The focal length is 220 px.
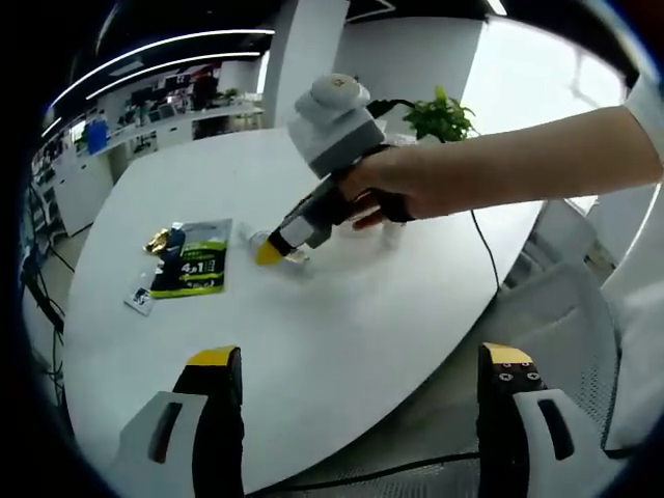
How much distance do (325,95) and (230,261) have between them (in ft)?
0.784

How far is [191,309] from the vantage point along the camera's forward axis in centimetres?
19.9

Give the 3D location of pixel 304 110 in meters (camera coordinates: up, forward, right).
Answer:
(0.106, 0.132, -0.036)

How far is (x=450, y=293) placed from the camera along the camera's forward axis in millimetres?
302

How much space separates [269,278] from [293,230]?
4.01 inches

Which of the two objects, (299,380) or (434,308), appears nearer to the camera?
(299,380)

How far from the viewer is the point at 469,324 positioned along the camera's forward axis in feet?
0.861

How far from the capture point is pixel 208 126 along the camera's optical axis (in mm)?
2058

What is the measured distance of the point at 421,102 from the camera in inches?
32.26

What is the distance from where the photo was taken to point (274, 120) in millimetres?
2185

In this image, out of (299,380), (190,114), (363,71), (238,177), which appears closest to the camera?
(299,380)

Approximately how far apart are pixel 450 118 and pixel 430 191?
0.979 meters

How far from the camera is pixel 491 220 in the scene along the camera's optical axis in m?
0.561

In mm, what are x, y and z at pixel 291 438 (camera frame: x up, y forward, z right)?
(-155, 133, -53)

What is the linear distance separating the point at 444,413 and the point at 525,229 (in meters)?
0.725

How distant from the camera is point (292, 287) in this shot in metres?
0.259

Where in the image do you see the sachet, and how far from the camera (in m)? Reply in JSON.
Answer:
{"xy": [195, 272], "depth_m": 0.236}

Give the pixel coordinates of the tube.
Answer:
(259, 240)

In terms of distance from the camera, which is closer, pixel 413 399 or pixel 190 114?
pixel 413 399
